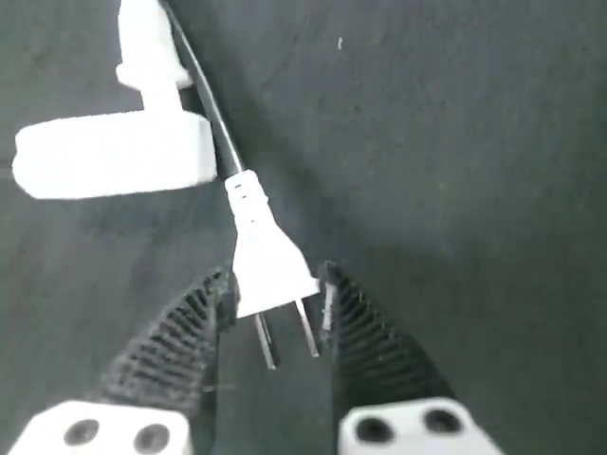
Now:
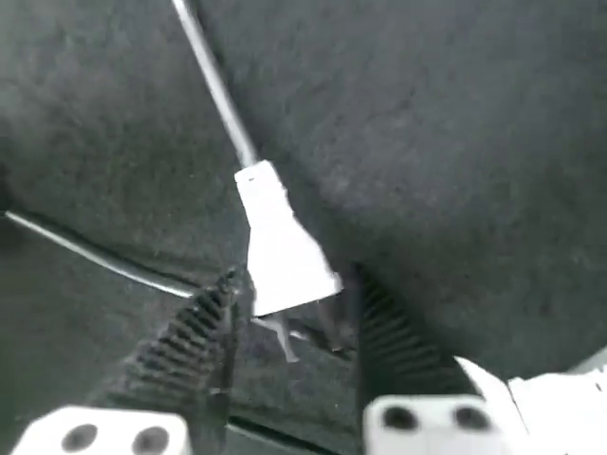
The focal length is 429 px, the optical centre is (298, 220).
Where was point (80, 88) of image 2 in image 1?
hidden
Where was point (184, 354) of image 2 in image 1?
on the gripper
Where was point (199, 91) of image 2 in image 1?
hidden
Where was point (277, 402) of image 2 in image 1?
out of view
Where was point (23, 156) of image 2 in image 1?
out of view
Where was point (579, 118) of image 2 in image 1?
hidden
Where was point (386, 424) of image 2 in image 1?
on the gripper
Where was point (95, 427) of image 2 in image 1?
on the gripper
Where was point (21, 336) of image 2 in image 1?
out of view
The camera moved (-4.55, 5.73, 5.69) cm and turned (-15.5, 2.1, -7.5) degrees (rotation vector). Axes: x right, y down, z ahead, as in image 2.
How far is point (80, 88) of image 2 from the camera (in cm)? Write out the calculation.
Match in image 1: hidden, so can't triangulate
Depth ≈ 11.9 cm
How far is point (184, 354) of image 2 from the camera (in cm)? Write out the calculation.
Match in image 1: it moves with the camera, so can't triangulate
Depth ≈ 9.5 cm
